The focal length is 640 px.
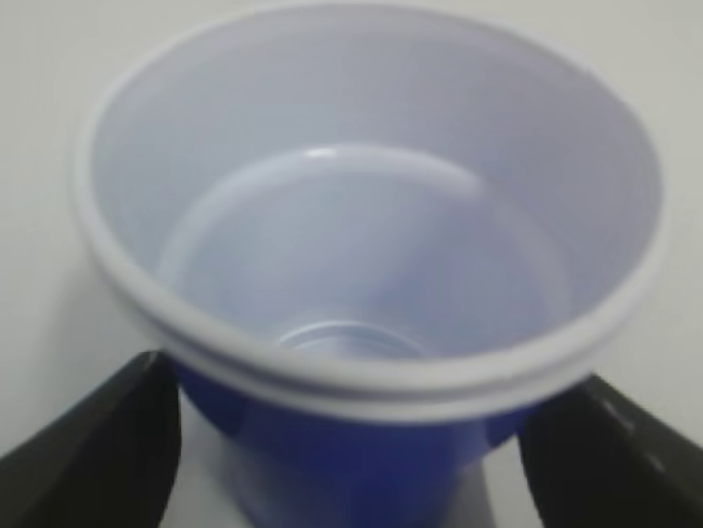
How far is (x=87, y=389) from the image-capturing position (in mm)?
149

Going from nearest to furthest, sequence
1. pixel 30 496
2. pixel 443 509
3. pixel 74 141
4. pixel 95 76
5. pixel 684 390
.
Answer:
pixel 30 496 → pixel 443 509 → pixel 684 390 → pixel 74 141 → pixel 95 76

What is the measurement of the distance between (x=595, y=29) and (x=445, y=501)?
22.3cm

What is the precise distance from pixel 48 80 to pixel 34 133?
3.2cm

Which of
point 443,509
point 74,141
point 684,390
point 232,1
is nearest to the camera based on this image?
point 443,509

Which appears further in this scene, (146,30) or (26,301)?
(146,30)

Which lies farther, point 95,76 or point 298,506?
point 95,76

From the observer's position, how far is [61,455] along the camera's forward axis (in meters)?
0.08

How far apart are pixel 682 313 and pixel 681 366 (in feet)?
0.06

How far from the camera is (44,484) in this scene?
0.07 m

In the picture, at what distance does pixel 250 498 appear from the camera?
0.426ft

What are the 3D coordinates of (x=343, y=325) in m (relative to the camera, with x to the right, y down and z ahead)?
(-0.002, 0.015, 0.161)

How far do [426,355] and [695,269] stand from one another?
0.281 ft

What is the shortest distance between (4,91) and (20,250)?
0.08m

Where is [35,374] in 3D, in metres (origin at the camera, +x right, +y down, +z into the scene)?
(-0.073, 0.026, 0.150)

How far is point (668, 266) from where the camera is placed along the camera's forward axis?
184 mm

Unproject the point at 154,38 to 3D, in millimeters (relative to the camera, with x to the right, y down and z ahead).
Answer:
(-80, -91, 254)

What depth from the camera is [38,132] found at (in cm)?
21.0

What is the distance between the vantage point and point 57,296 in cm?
16.5

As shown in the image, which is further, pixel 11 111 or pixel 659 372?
pixel 11 111

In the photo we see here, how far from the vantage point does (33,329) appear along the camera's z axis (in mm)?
159

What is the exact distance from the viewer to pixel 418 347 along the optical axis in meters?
0.16

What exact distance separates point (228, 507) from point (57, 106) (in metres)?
0.16
